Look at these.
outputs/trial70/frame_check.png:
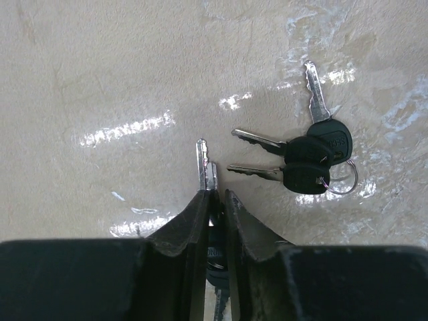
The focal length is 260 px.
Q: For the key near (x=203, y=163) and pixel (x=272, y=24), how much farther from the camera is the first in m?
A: 0.020 meters.
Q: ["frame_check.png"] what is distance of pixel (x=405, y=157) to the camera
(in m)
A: 0.135 meters.
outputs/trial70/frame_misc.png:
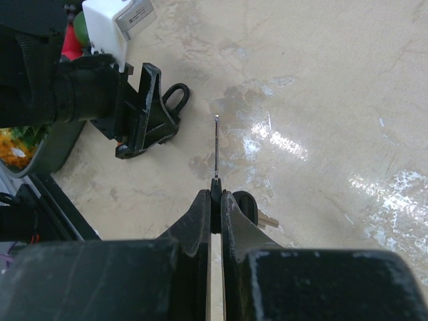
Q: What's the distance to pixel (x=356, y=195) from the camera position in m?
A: 0.251 meters.
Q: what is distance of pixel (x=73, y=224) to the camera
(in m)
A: 0.454 meters.
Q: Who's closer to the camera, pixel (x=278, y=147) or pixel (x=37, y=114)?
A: Pixel (x=37, y=114).
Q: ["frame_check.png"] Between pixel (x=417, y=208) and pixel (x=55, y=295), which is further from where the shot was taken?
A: Pixel (x=417, y=208).
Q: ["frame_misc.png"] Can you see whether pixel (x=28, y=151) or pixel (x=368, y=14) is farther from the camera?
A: Pixel (x=28, y=151).
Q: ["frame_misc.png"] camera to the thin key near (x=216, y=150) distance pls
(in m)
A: 0.337 meters.
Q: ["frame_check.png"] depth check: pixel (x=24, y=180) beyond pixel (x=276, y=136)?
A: Yes.
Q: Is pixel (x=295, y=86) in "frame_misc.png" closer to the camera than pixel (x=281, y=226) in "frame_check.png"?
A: No.
